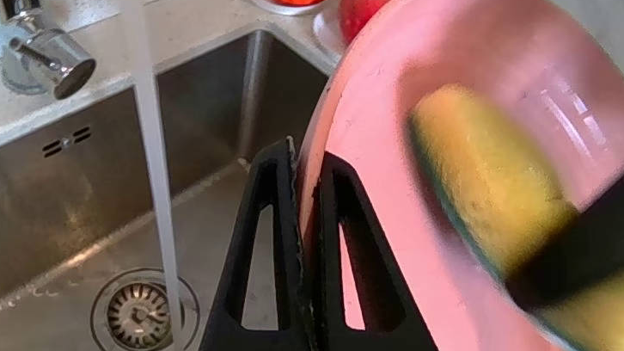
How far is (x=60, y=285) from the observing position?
62.6cm

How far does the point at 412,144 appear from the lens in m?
0.18

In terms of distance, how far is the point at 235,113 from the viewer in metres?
0.72

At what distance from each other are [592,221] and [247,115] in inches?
23.91

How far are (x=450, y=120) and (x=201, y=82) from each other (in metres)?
0.49

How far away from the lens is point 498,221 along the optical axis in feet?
0.53

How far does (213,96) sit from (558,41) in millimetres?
497

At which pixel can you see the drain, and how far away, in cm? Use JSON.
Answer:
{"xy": [138, 315], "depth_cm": 63.0}

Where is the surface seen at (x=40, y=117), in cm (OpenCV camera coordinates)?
(-24.7, -5.3, 48.6)

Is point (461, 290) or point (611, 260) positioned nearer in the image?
point (611, 260)

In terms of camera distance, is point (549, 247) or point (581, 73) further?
point (581, 73)

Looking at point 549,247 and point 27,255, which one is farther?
point 27,255

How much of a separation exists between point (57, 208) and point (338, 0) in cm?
39.0

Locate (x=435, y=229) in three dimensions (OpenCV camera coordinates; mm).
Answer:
(38, 17, 181)

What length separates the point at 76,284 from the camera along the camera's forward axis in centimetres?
63.4

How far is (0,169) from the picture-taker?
48.2 cm

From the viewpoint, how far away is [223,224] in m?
0.73

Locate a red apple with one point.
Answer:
[367, 0]

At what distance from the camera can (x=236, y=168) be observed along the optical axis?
2.576 ft
